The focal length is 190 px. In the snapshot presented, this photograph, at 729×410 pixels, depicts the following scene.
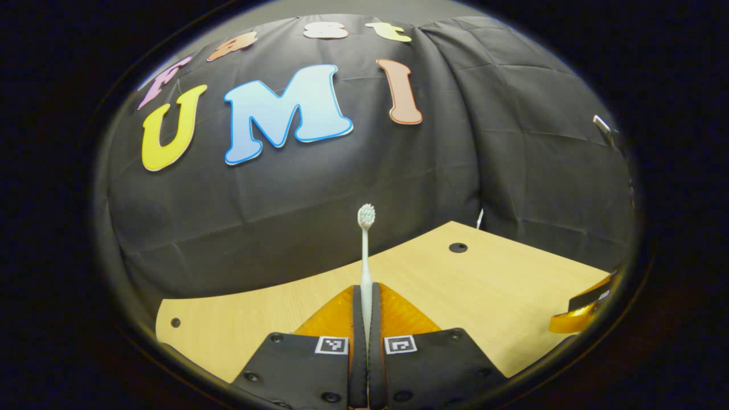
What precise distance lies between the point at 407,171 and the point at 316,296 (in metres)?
0.536

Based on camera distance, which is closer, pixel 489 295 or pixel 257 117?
pixel 489 295

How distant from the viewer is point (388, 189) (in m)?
0.603

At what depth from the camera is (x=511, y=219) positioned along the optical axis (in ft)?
2.086

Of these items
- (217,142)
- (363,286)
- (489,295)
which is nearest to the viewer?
(363,286)

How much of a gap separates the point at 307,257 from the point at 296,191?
0.235 metres

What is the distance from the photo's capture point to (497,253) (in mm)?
370

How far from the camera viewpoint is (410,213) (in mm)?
661

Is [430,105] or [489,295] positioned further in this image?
[430,105]

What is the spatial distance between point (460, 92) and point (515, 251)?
0.875m

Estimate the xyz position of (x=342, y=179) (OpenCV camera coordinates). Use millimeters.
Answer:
(-66, -109, 536)

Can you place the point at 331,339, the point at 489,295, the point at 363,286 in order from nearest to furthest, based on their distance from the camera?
1. the point at 331,339
2. the point at 363,286
3. the point at 489,295

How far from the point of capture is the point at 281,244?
1.640 feet

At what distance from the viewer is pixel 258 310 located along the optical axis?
1.097 ft

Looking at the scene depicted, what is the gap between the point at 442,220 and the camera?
0.750 m

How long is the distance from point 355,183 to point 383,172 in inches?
4.07

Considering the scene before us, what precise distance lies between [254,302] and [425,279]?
1.445 feet

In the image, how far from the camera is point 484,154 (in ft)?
2.245

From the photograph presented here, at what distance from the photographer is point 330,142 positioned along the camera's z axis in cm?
49.8

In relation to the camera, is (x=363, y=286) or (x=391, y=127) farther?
(x=391, y=127)

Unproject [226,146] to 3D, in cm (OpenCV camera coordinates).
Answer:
(-39.8, -21.4, 38.4)

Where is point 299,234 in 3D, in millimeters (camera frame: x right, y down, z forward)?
(-192, 78, 513)

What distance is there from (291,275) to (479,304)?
0.530 m
